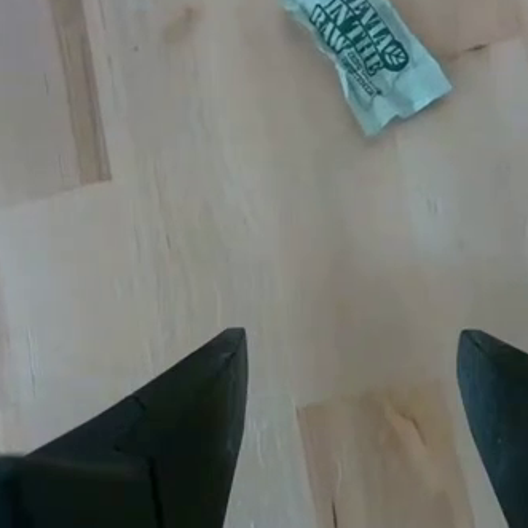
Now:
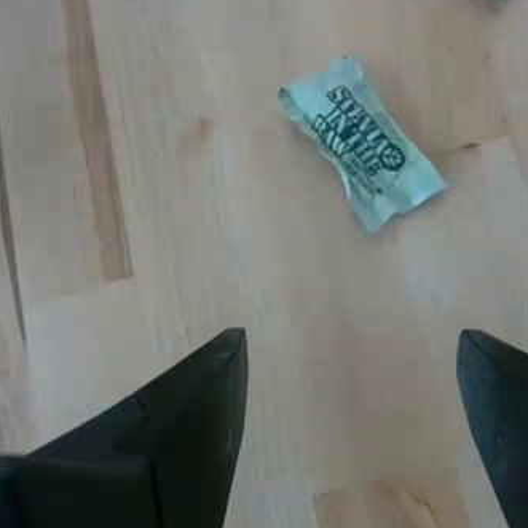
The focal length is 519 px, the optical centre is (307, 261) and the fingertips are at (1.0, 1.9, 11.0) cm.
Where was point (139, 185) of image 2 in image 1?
[118, 80]
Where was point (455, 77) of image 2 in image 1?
out of view
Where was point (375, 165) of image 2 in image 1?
[376, 64]
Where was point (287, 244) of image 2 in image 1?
[278, 148]
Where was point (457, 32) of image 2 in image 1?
out of view
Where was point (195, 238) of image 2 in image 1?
[178, 139]
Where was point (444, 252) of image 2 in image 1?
[445, 162]
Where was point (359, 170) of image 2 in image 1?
[358, 68]
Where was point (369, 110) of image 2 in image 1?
[372, 2]
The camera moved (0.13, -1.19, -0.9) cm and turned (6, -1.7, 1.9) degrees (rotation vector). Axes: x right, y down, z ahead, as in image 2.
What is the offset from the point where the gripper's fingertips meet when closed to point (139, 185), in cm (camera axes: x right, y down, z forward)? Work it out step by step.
In image 1: (118, 80)
Lens distortion: small
With the camera's turn undone = (118, 80) rotated by (-6, 1.7, -1.9) degrees = (136, 146)
Shift in y = 146 - 185 = -39 px
Pixels from centre = 146 - 261 = -115 px
Depth = (focal length · move down - pixels from centre · move ahead) / shift = (519 · (-1.19) - (-115) · (-0.9)) / (-39) = (-617.61 - 103.5) / (-39) = -721.11 / (-39) = 18.5 cm
Right of the camera = (x - centre x) · depth / focal length = (139 - 307) · 18.5 / 519 = -6.0 cm
Down from the camera = (y - centre y) · depth / focal length = (185 - 261) · 18.5 / 519 = -2.7 cm
Offset = (right, down, depth) - fingertips = (-6.0, -2.7, 18.5) - (1.0, 1.9, 11.0) = (-7.0, -4.6, 7.5) cm
Between the fingers? no
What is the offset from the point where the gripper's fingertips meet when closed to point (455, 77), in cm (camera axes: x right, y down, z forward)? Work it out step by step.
In image 1: out of view, so can't triangulate
Estimated depth ≈ 16.7 cm
Right of the camera = (x - centre x) · depth / focal length = (455 - 307) · 16.7 / 519 = 4.8 cm
Down from the camera = (y - centre y) · depth / focal length = (77 - 261) · 16.7 / 519 = -5.9 cm
Offset = (right, down, depth) - fingertips = (4.8, -5.9, 16.7) - (1.0, 1.9, 11.0) = (3.8, -7.8, 5.7) cm
Between the fingers? no
